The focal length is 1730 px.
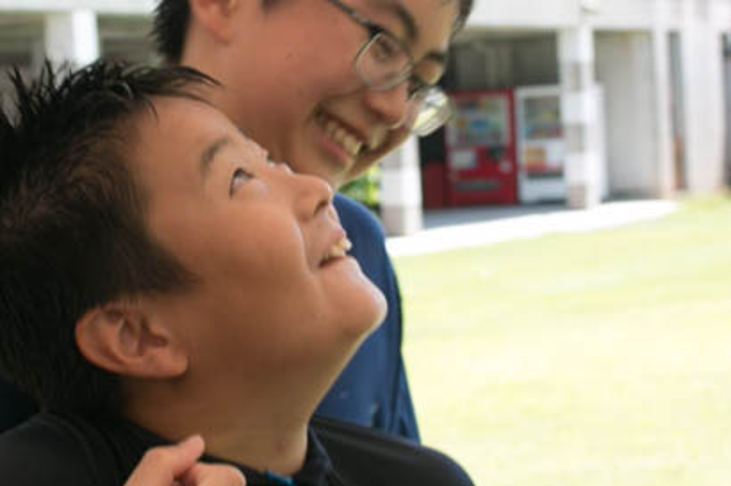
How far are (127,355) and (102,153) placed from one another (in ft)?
0.56

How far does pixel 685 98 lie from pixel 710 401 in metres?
25.9

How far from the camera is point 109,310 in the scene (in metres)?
1.44

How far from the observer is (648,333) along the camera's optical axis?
13.2m

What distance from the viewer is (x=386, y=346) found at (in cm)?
193

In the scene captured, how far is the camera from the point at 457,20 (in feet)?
6.66

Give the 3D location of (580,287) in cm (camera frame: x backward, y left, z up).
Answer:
(-1723, -211, -44)

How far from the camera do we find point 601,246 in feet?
74.9

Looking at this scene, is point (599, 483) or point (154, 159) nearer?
point (154, 159)

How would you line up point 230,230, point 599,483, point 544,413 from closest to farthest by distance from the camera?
1. point 230,230
2. point 599,483
3. point 544,413

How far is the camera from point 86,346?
56.3 inches

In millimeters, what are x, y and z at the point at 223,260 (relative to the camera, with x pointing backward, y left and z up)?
(-1406, 116, -15)

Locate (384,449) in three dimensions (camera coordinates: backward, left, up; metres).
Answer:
(-1.61, -0.02, -0.19)

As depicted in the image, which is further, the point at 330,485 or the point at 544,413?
the point at 544,413

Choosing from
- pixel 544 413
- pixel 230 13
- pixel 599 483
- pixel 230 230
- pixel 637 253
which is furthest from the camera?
pixel 637 253

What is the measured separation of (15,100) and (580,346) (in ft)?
37.0

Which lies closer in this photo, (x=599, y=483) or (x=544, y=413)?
(x=599, y=483)

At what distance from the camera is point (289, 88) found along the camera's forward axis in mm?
1853

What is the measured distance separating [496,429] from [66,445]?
7.98 metres

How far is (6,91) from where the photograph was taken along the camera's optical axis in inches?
62.5

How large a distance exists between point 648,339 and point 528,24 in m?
16.2

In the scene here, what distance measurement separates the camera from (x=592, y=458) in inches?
332

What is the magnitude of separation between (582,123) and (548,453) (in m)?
22.3
